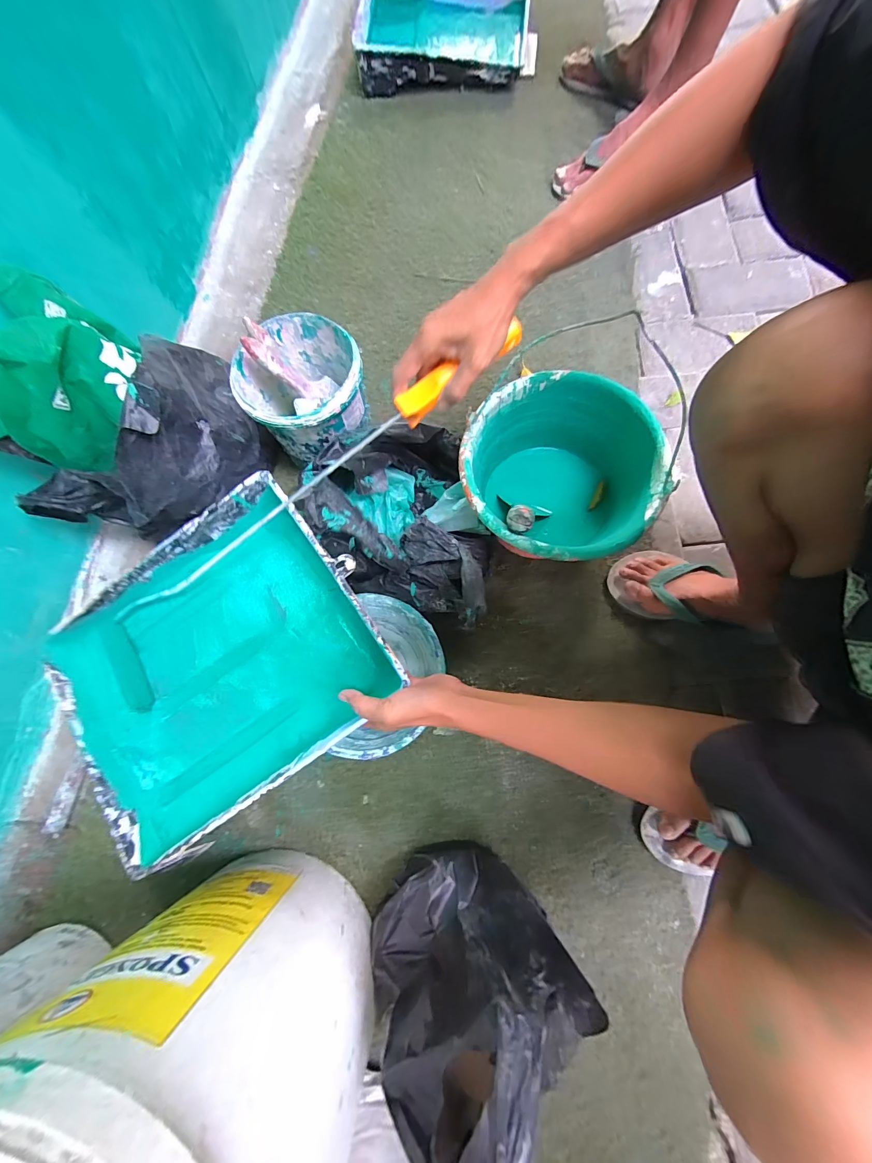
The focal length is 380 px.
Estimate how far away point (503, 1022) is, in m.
0.277
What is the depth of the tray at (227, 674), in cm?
41.9
